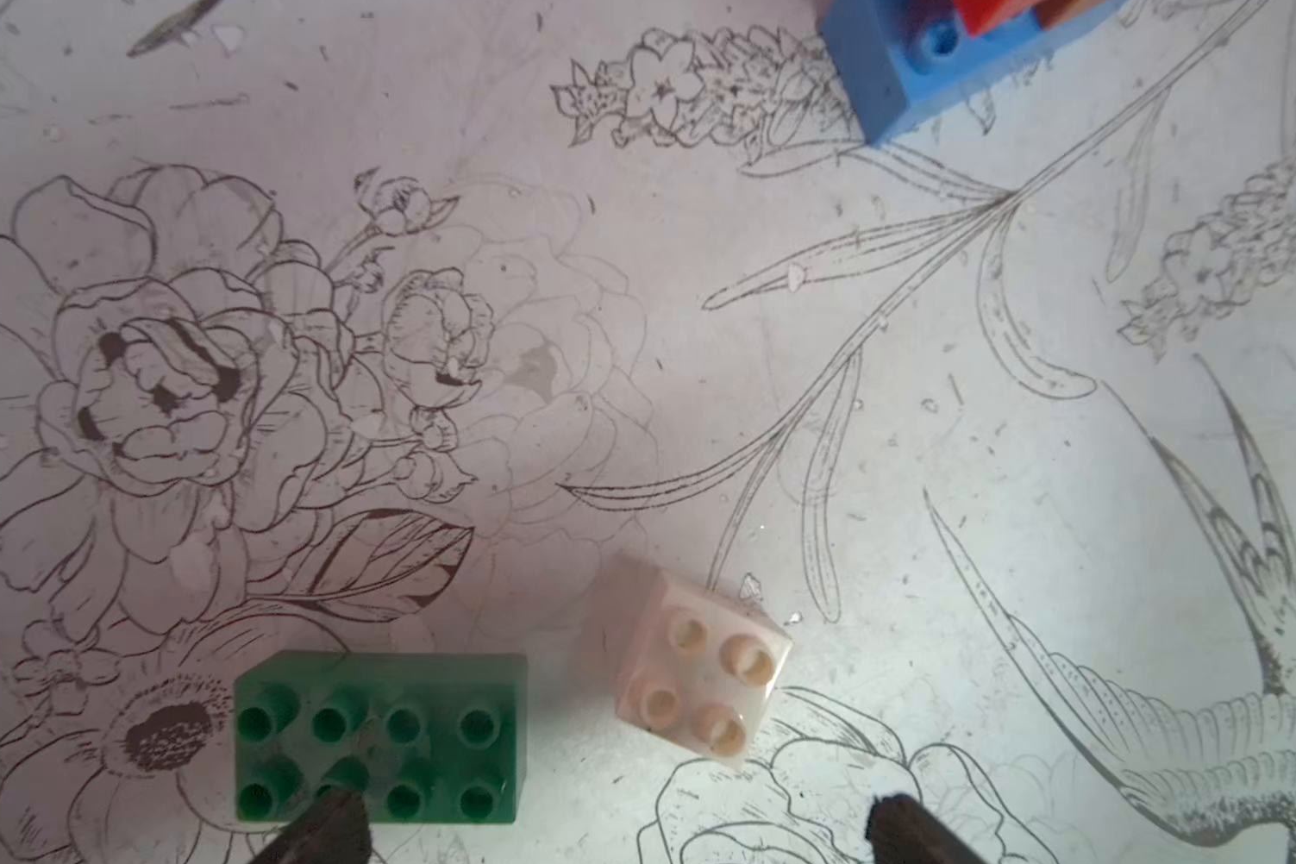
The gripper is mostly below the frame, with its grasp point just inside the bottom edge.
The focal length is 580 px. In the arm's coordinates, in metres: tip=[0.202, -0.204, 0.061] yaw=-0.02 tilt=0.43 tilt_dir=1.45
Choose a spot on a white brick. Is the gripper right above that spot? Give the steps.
White brick: at (699, 671)
Spot straight below the gripper: (617, 726)
Gap right in the picture ≈ 0.019 m
Gap up in the picture ≈ 0.012 m
Picture right, in the arm's axes = (cos(yaw), sin(yaw)) = (cos(-0.02), sin(-0.02)) = (1.000, -0.020)
Picture up, in the arm's axes = (-sin(yaw), cos(yaw)) = (0.020, 1.000)
Move = gap right * picture right + gap up * picture up = 0.019 * (1.000, -0.020) + 0.012 * (0.020, 1.000) = (0.019, 0.012) m
Target = tip + move = (0.202, -0.204) + (0.019, 0.012) = (0.221, -0.192) m
Length of the move = sqrt(0.019^2 + 0.012^2) = 0.022 m
Lined up (within 0.02 m)? 0.022 >= 0.02, so no
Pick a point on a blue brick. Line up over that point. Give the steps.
Blue brick: at (898, 70)
Spot straight below the gripper: (617, 726)
Gap right in the picture ≈ 0.062 m
Gap up in the picture ≈ 0.137 m
Picture right, in the arm's axes = (cos(yaw), sin(yaw)) = (cos(-0.02), sin(-0.02)) = (1.000, -0.020)
Picture up, in the arm's axes = (-sin(yaw), cos(yaw)) = (0.020, 1.000)
Move = gap right * picture right + gap up * picture up = 0.062 * (1.000, -0.020) + 0.137 * (0.020, 1.000) = (0.065, 0.136) m
Target = tip + move = (0.202, -0.204) + (0.065, 0.136) = (0.267, -0.068) m
Length of the move = sqrt(0.065^2 + 0.136^2) = 0.151 m
Lined up already (within 0.02 m)? 0.151 >= 0.02, so no
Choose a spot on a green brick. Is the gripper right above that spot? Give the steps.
Green brick: at (377, 738)
Spot straight below the gripper: (617, 726)
Gap right in the picture ≈ -0.054 m
Gap up in the picture ≈ -0.001 m
Picture right, in the arm's axes = (cos(yaw), sin(yaw)) = (cos(-0.02), sin(-0.02)) = (1.000, -0.020)
Picture up, in the arm's axes = (-sin(yaw), cos(yaw)) = (0.020, 1.000)
Move = gap right * picture right + gap up * picture up = -0.054 * (1.000, -0.020) + (-0.001) * (0.020, 1.000) = (-0.054, 0.000) m
Target = tip + move = (0.202, -0.204) + (-0.054, 0.000) = (0.148, -0.204) m
Length of the move = sqrt((-0.054)^2 + 0.000^2) = 0.054 m
Lined up (within 0.02 m)? 0.054 >= 0.02, so no
